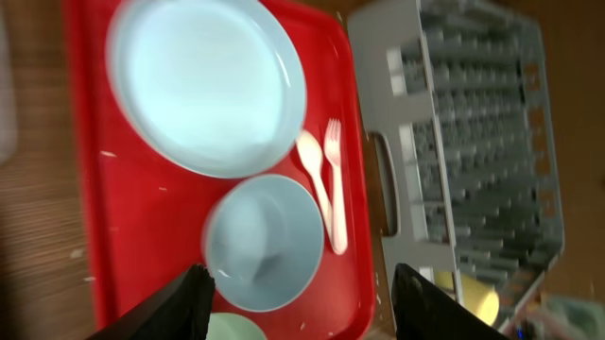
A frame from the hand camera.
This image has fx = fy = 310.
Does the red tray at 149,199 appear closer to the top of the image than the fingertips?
Yes.

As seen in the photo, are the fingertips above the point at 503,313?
Yes.

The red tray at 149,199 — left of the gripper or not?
Yes.

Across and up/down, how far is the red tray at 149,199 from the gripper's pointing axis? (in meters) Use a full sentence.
Aligning the claw with the red tray at 149,199 in the tool frame takes 0.128m left and 0.062m down.

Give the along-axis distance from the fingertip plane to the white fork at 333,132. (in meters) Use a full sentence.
For the fingertips to be even with the white fork at 333,132, the arm must advance 0.292m.

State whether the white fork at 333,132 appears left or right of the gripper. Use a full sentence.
With respect to the fingers, the white fork at 333,132 is located on the right.

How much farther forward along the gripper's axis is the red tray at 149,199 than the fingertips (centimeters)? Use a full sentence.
Moving straight along its axis, the tool tip reaches the level of the red tray at 149,199 after 14.8cm.

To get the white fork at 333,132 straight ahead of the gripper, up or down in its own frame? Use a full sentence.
For pointing at the white fork at 333,132, the required vertical shift in the tool frame is down.

